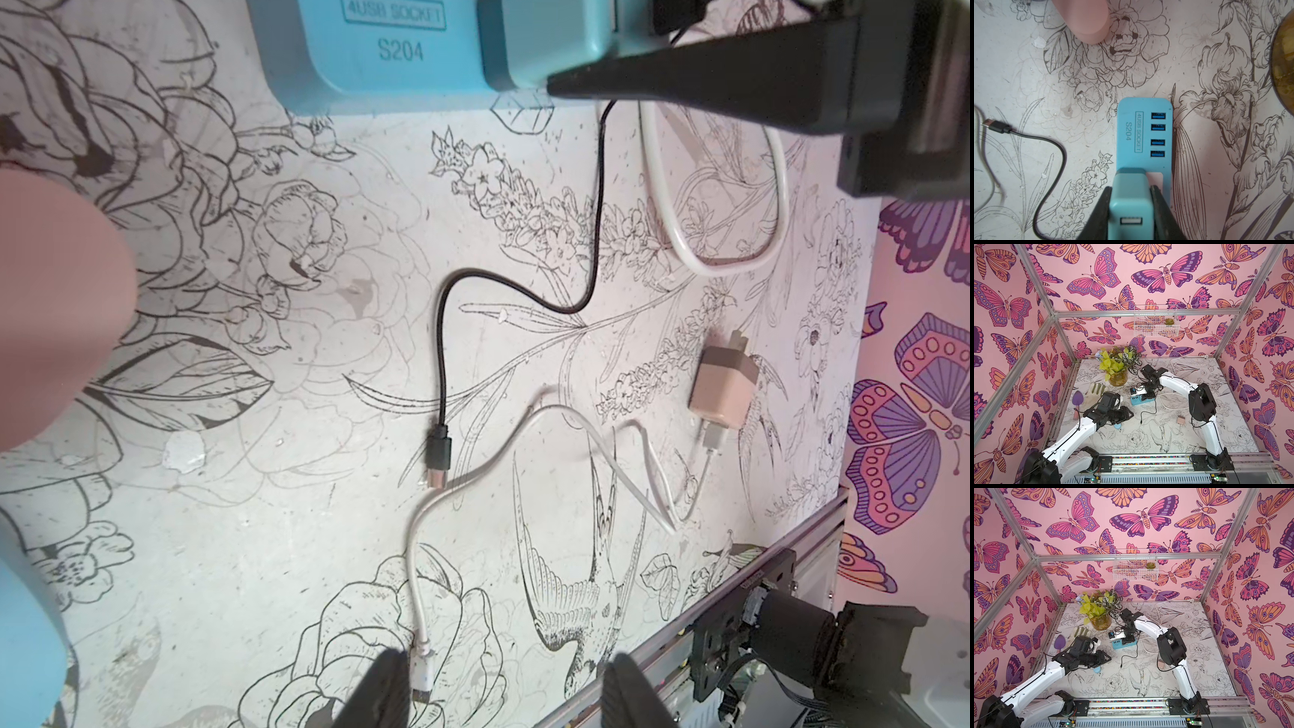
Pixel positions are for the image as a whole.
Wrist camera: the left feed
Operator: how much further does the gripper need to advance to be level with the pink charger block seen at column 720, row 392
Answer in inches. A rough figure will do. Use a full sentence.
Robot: The remaining forward travel before the fingers are even with the pink charger block seen at column 720, row 392 is 9 in.
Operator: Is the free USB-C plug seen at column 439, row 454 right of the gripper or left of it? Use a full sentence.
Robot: Relative to my fingers, the free USB-C plug seen at column 439, row 454 is on my left.
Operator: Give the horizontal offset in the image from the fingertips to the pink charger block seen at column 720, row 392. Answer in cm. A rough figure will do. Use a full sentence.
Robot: I need to move sideways to line up with the pink charger block seen at column 720, row 392, and the move is 14 cm right.
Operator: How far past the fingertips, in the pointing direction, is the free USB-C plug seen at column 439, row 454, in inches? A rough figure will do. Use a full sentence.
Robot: Ignoring sideways offset, the free USB-C plug seen at column 439, row 454 is ahead of the fingertips along the gripper's axis by 4 in.
